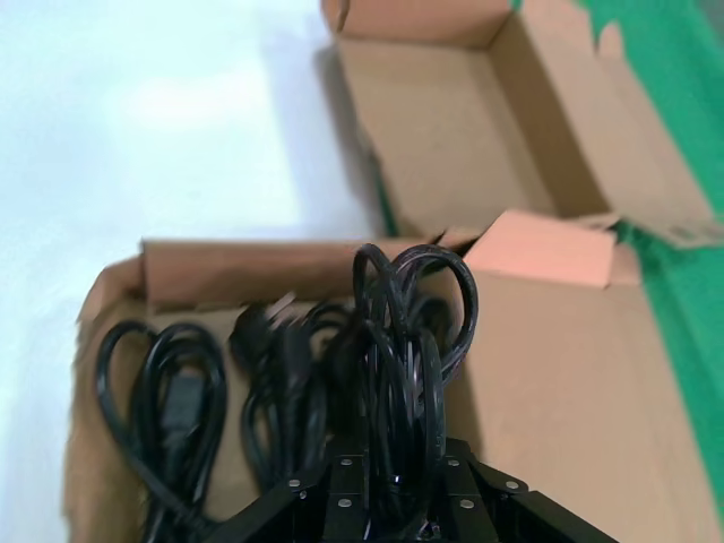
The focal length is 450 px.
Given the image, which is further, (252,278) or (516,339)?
(516,339)

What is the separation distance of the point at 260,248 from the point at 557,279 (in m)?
0.25

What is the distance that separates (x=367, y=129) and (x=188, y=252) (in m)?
0.18

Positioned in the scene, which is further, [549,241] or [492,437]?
[549,241]

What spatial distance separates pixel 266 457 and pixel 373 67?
343mm

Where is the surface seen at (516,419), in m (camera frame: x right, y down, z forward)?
(0.101, 0.096, 0.294)

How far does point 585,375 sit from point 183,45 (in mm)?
424

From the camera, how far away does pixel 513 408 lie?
29.6 cm

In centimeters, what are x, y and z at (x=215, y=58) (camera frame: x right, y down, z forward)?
(-12.6, -18.2, 37.1)

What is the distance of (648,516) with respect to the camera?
0.32 metres

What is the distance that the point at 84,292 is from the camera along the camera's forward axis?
273 mm

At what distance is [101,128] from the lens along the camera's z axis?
1.044ft

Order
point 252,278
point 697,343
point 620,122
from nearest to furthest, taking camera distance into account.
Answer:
point 252,278, point 697,343, point 620,122

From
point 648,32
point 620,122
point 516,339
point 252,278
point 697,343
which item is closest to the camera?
point 252,278

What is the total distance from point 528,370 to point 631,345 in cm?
12.6

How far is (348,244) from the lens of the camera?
0.906 ft

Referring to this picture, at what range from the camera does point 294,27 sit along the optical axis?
41.1cm

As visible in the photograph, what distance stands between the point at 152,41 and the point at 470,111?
29.0 centimetres

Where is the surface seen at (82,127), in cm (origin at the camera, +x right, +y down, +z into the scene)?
(-20.2, -10.5, 31.4)

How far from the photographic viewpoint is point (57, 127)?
0.31 meters

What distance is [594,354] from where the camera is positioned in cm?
35.9

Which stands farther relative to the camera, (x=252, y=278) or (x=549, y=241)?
(x=549, y=241)

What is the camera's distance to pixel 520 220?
315 mm
